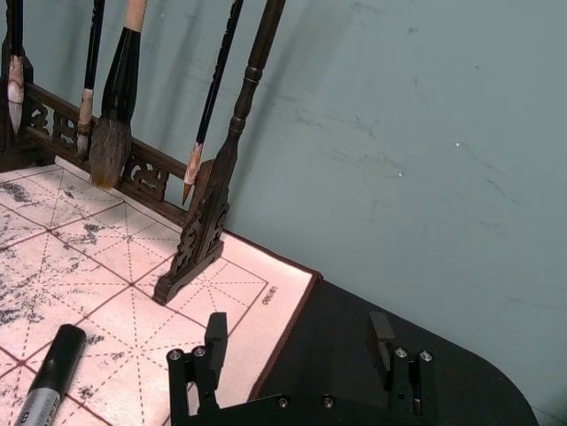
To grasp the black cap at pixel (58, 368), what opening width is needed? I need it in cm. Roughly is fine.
2 centimetres
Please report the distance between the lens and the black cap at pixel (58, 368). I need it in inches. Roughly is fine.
8 inches
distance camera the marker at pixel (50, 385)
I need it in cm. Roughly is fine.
20 centimetres
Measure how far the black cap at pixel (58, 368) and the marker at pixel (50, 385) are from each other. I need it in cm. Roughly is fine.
1 centimetre
